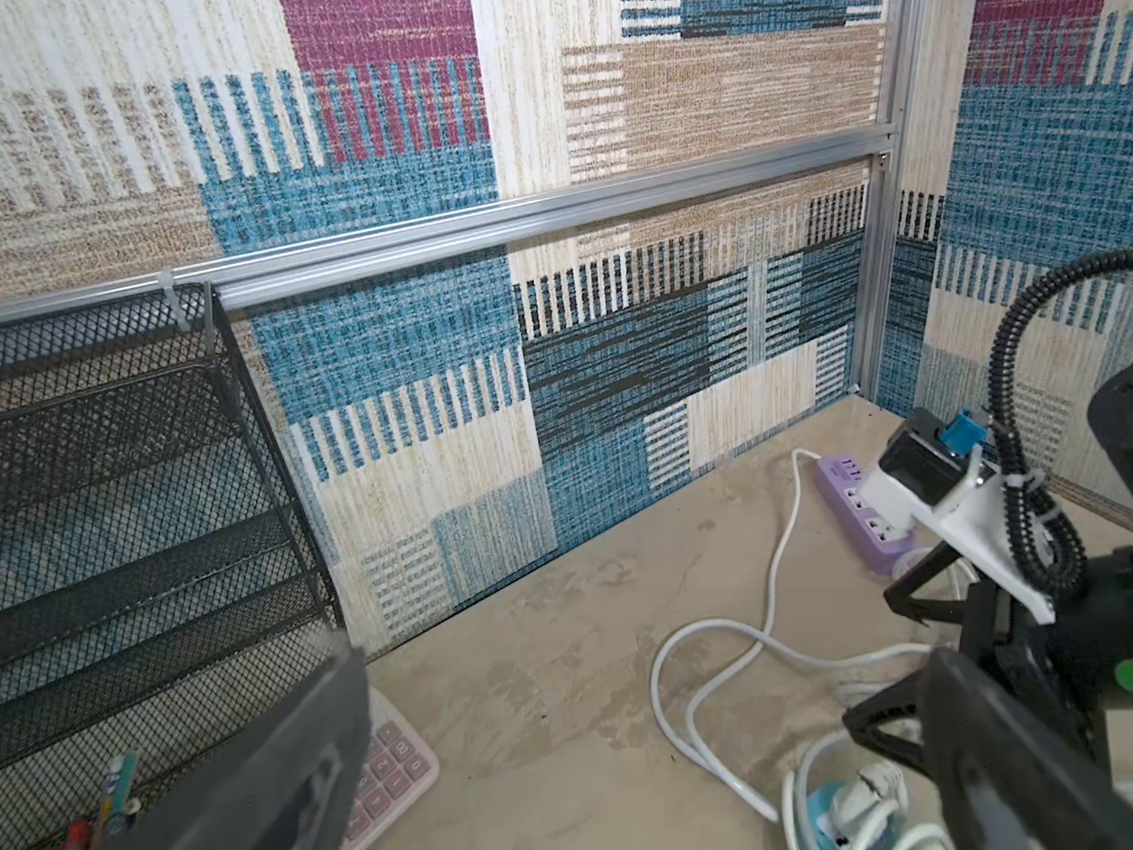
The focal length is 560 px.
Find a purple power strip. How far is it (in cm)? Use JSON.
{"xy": [838, 476], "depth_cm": 70.6}
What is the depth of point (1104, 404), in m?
0.223
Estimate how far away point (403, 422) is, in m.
0.511
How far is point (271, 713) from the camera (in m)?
0.078
